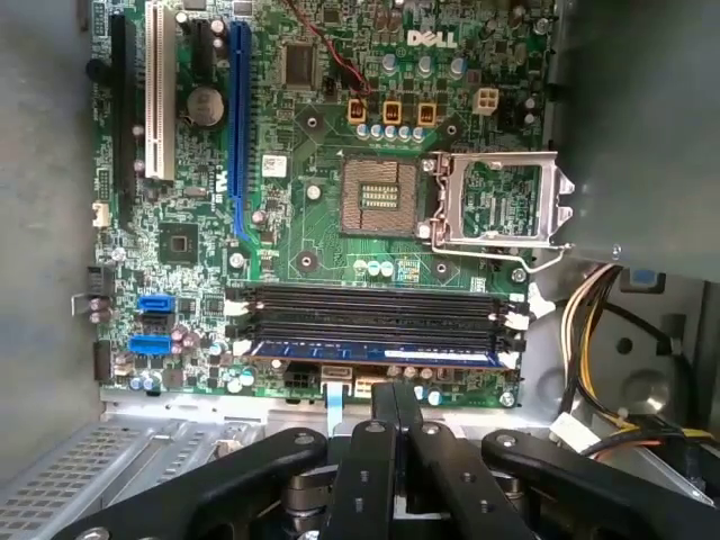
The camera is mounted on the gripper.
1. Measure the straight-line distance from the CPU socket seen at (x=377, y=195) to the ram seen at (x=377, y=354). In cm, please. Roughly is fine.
My estimate is 9 cm.
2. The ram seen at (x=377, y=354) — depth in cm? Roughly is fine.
Its depth is about 23 cm.
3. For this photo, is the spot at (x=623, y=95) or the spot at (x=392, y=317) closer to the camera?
The spot at (x=623, y=95) is closer.
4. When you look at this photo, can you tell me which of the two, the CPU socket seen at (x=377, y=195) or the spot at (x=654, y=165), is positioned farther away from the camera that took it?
The CPU socket seen at (x=377, y=195) is deeper.
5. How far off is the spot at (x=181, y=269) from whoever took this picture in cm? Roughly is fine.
That's 25 cm.
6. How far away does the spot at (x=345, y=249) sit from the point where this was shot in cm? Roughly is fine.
It's about 24 cm away.
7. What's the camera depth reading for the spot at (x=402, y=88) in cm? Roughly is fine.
Close to 23 cm.
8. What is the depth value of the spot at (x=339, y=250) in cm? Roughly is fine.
The camera is 25 cm from the spot at (x=339, y=250).
